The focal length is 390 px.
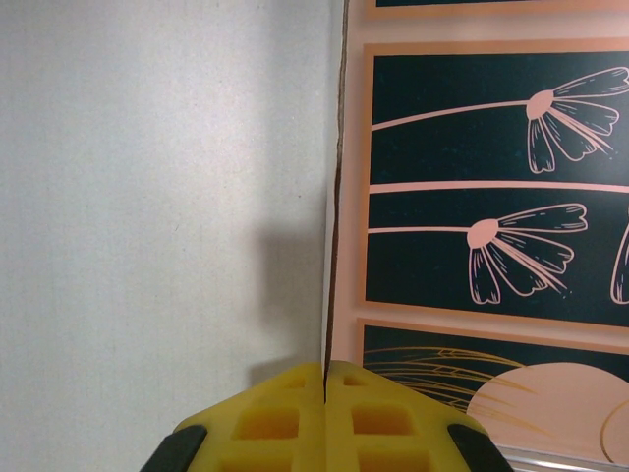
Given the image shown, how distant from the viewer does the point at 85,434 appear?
0.195 m

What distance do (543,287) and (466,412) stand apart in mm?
247

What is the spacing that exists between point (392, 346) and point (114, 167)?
46.7 centimetres

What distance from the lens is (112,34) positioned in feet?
0.631

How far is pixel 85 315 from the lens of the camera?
190mm

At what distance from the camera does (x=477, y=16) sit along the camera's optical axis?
358 mm

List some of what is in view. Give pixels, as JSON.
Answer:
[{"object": "thin whitish panel", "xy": [167, 187]}]

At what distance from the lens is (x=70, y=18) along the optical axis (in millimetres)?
168

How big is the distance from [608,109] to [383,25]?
232mm

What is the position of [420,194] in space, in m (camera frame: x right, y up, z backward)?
(0.123, 0.053, -0.450)

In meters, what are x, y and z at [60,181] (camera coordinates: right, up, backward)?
(-0.112, 0.026, -0.170)

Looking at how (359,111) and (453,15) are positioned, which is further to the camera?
(359,111)

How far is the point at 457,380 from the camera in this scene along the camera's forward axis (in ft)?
1.873

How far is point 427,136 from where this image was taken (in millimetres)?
419

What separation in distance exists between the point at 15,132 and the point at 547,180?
1.485 feet

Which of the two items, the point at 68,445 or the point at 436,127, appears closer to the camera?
the point at 68,445

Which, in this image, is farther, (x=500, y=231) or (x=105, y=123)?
(x=500, y=231)

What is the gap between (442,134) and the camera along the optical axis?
1.359 feet
